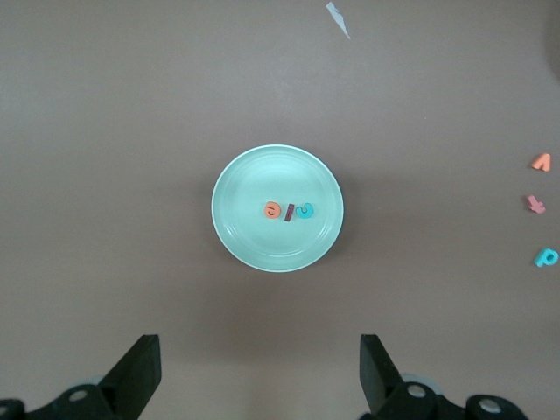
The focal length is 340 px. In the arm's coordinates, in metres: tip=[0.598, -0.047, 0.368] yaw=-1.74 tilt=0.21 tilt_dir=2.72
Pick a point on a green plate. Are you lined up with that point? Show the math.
Green plate: pixel (283, 174)
Where the gripper would land: (288, 185)
Offset right in the image ≈ -0.007 m
Offset up in the image ≈ 0.017 m
Image right, in the arm's axes = (cos(yaw), sin(yaw)) = (cos(-1.74), sin(-1.74)) = (-0.168, -0.986)
Image up, in the arm's axes = (-sin(yaw), cos(yaw)) = (0.986, -0.168)
Move = offset right · image right + offset up · image up = -0.007 · (-0.168, -0.986) + 0.017 · (0.986, -0.168) = (0.018, 0.004) m
New position = tip + move = (0.598, -0.047) + (0.018, 0.004) = (0.616, -0.043) m
Distance to move = √(0.018² + 0.004²) = 0.018 m
Lined up (within 0.02 m)? 0.018 < 0.02, so yes
